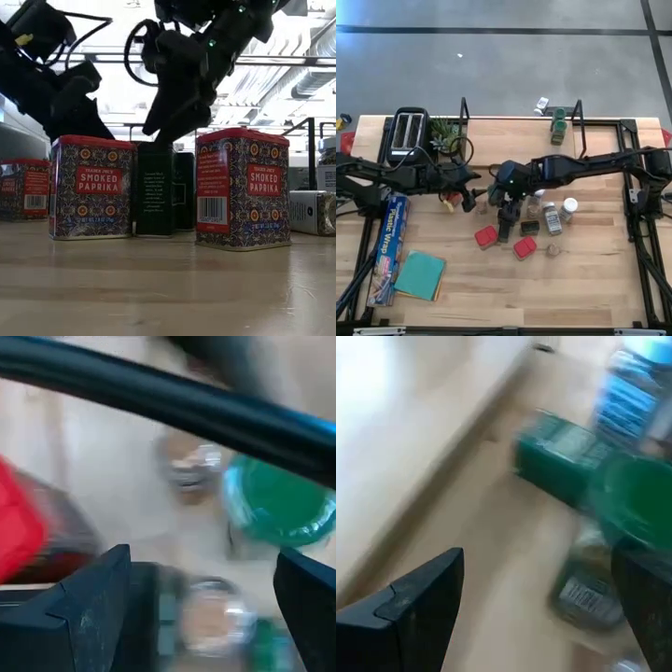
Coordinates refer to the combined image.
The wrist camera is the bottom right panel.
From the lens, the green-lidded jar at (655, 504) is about 11.4 centimetres away.
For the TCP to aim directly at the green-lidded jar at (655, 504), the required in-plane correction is 4.6 centimetres right and 1.7 centimetres up.
